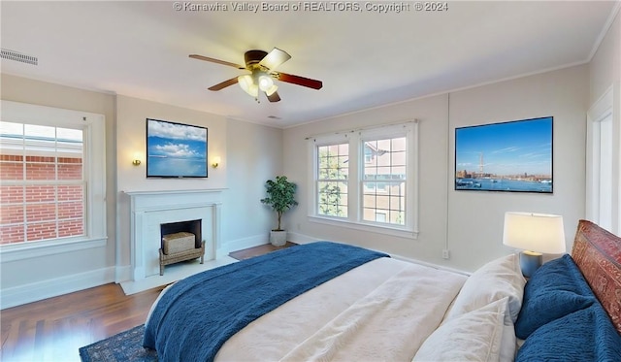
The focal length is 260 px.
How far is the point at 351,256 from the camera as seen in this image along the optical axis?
237 centimetres

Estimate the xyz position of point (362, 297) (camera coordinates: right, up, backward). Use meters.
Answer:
(0.32, -0.72, -1.63)

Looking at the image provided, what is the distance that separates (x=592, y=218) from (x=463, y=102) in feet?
5.85

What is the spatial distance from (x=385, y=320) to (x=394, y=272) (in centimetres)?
76

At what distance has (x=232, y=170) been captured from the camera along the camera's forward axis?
4.95 meters

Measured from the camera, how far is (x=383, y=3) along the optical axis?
5.71ft

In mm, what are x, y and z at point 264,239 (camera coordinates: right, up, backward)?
(-963, -1216, -5465)

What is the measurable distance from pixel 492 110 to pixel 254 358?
11.7 ft

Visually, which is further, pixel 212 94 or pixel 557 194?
pixel 212 94

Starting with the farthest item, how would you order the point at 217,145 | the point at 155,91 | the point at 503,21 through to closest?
the point at 217,145, the point at 155,91, the point at 503,21

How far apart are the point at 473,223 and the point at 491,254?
1.32ft

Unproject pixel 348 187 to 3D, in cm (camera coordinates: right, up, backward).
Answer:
(69, -12, -470)

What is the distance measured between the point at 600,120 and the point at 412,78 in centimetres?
171

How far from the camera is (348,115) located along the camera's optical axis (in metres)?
4.66

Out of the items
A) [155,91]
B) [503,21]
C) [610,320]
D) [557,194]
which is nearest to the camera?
[610,320]

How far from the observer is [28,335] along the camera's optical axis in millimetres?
2344

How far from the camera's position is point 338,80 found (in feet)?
10.1

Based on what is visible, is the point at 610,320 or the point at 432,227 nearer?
the point at 610,320

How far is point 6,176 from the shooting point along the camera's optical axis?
9.71 feet

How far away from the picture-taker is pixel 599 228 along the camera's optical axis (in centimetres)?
143

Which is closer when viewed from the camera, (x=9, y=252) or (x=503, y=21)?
(x=503, y=21)

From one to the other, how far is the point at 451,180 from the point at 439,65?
1544mm

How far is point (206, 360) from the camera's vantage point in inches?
46.0
